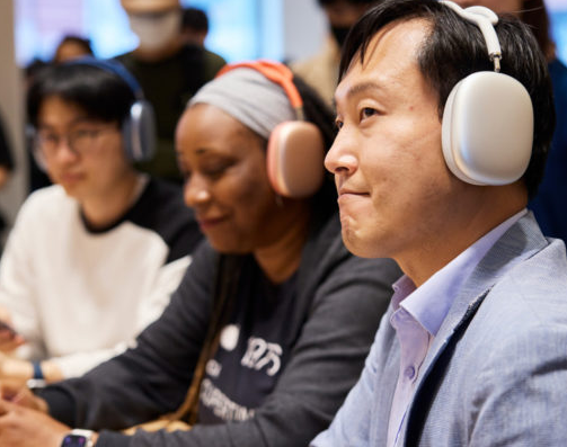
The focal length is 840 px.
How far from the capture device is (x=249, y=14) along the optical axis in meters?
7.48

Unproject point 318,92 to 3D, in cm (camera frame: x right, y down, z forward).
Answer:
(7, -25, 159)

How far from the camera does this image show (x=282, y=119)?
1.54 meters

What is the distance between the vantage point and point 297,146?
4.65ft

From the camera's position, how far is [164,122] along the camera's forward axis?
104 inches

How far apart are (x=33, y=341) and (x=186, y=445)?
1018 mm

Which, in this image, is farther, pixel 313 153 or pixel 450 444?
pixel 313 153

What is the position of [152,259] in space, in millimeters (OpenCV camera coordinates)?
(-314, 87, 2021)

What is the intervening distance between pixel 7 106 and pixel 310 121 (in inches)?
106

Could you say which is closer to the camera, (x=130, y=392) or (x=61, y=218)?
(x=130, y=392)

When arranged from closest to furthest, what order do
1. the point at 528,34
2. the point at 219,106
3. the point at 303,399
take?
1. the point at 528,34
2. the point at 303,399
3. the point at 219,106

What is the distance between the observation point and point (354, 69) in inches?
39.3

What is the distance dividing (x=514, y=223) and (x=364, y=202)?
0.16m

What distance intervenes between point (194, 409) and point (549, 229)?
2.63 ft

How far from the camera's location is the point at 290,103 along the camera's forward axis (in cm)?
155

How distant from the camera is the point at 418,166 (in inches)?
35.1

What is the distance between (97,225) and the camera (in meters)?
2.15

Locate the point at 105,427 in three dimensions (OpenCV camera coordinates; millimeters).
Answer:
(-338, 387, 1593)

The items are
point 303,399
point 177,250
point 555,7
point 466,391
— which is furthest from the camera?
point 555,7

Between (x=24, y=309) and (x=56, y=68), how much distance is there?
62 cm

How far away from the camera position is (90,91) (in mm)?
2093

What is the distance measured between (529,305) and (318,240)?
71 cm

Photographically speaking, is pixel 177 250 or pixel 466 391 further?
pixel 177 250
